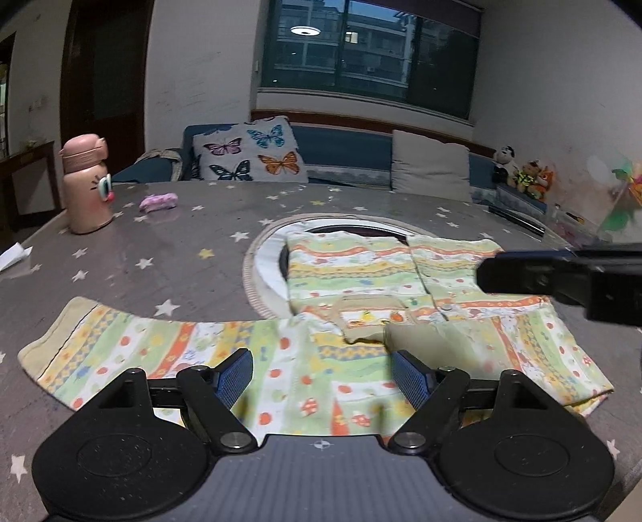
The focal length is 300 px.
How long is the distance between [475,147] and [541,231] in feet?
6.867

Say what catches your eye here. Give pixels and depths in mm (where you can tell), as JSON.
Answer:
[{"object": "window", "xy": [369, 52]}, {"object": "sleeve cuff", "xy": [417, 341], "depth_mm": 223}]

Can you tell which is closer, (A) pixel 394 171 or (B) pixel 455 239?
(B) pixel 455 239

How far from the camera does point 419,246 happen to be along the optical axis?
0.409 meters

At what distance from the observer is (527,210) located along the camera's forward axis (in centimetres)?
163.5

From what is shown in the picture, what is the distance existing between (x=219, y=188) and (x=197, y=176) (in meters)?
1.153

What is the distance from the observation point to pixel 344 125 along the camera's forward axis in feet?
6.614

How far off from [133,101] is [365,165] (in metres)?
1.862

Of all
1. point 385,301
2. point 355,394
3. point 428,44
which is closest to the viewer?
point 355,394

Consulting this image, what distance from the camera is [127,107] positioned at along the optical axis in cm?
165.4

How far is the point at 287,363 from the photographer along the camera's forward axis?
0.662 ft

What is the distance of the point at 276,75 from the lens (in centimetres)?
216.2

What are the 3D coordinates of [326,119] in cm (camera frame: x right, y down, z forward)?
(2.0, -121.8, 201.1)

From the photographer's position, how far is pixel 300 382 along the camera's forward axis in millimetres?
188

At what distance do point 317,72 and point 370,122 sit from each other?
0.780 metres

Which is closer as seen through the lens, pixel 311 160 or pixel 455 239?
pixel 455 239

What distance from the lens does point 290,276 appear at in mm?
310

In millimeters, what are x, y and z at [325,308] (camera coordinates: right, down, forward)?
(1, 24, 269)
